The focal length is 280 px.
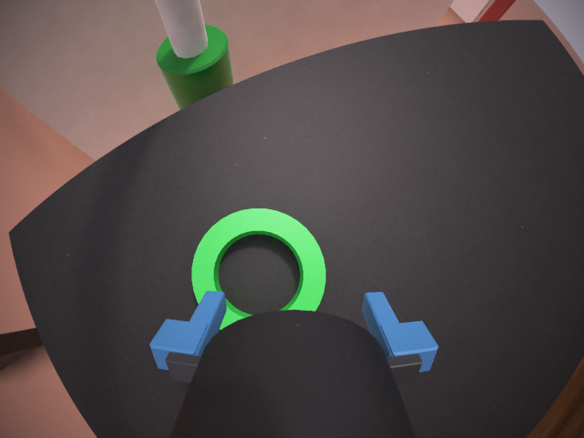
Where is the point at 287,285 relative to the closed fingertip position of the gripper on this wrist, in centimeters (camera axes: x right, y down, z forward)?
(-0.5, 1.5, 10.0)

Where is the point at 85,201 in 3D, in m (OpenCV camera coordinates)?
(-0.227, -0.019, 0.244)

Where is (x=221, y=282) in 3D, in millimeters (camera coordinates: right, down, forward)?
(-65, 59, 245)

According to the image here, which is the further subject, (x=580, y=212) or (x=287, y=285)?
(x=580, y=212)

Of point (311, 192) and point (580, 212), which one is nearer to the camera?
point (311, 192)

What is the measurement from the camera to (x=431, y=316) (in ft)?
0.844

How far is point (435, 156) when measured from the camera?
0.959 ft

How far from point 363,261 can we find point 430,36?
0.374 m

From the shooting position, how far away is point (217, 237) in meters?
0.229

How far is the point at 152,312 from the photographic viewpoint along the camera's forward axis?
0.233 m

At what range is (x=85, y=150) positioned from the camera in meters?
0.591

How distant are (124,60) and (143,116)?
21.1 centimetres

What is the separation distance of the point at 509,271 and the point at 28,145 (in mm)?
1771

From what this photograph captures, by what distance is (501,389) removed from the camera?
0.808 feet

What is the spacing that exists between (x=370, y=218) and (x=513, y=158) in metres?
0.268

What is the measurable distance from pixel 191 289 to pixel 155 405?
5.35 inches

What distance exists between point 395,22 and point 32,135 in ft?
5.623

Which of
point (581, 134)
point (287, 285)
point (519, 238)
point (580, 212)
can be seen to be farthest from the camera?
point (581, 134)

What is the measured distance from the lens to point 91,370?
0.212 m

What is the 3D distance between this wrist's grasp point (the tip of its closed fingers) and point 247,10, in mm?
631

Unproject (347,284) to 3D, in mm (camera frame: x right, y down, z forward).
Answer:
(53, 62, 256)

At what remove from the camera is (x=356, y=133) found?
286 mm

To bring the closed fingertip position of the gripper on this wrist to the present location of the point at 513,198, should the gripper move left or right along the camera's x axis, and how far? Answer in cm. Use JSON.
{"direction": "right", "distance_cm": 30.6}

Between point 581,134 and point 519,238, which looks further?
point 581,134

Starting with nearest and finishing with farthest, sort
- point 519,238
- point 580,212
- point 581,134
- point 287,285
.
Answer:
point 287,285 < point 519,238 < point 580,212 < point 581,134

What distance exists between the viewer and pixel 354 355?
0.067 metres
